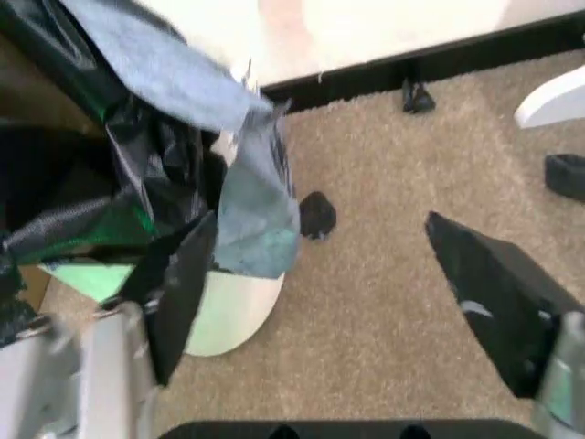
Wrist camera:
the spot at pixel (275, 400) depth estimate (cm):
35.7
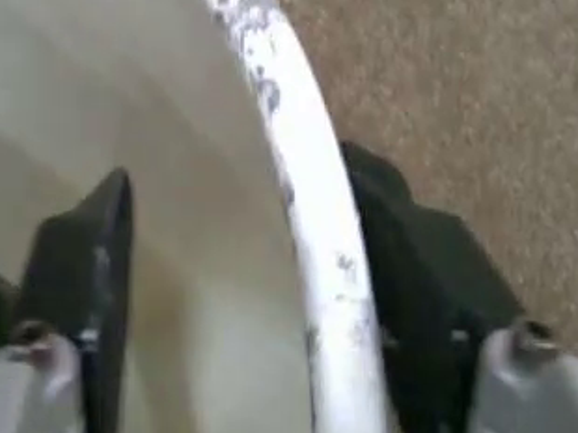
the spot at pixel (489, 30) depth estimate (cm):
39.0
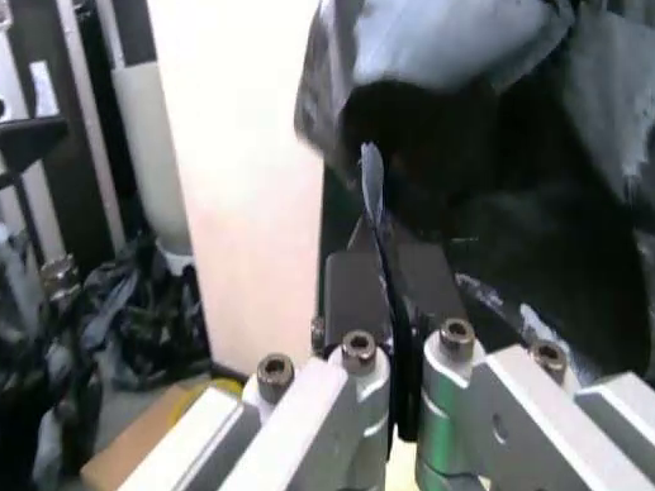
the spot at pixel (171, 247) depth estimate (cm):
115.2
